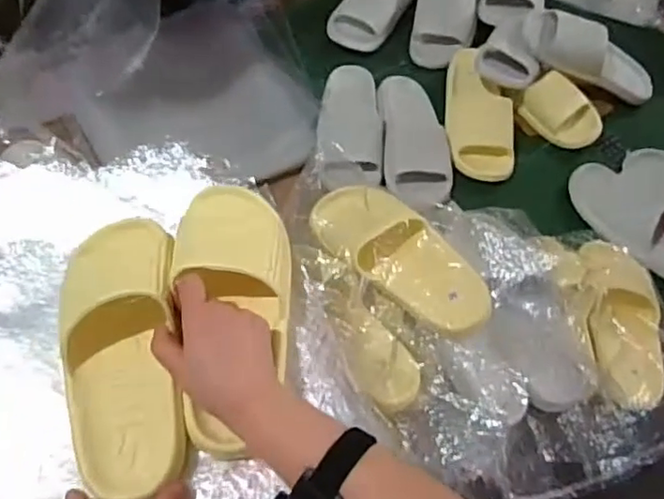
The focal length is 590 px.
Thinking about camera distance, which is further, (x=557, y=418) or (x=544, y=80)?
(x=544, y=80)

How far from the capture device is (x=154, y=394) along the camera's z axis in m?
0.527

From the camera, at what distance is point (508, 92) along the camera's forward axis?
1073mm

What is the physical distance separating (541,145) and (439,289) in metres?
0.544

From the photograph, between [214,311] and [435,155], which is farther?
[435,155]

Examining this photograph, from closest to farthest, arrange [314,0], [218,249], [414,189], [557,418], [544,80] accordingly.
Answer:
[218,249], [557,418], [414,189], [544,80], [314,0]

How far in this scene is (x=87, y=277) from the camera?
0.559 m

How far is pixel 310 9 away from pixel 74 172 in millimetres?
715

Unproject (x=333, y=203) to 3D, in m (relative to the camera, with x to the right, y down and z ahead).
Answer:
(0.002, -0.059, 0.755)

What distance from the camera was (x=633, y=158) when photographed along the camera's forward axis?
1046mm

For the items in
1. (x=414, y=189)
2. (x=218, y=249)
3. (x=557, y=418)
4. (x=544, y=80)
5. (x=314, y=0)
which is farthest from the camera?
(x=314, y=0)

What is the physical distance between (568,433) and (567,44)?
2.245 ft

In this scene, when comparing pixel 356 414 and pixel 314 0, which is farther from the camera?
pixel 314 0

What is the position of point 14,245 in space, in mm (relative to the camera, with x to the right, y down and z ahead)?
(-322, -4, 603)

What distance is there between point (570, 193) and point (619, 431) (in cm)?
40.9

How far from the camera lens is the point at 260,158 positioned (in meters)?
1.025

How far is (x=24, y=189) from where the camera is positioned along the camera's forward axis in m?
0.628

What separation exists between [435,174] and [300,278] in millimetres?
444

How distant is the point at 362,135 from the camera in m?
1.004

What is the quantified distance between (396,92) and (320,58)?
176mm

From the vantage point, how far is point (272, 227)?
585mm

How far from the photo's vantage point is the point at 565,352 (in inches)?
29.34

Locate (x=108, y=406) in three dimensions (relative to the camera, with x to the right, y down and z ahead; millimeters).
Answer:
(-192, 135, 511)
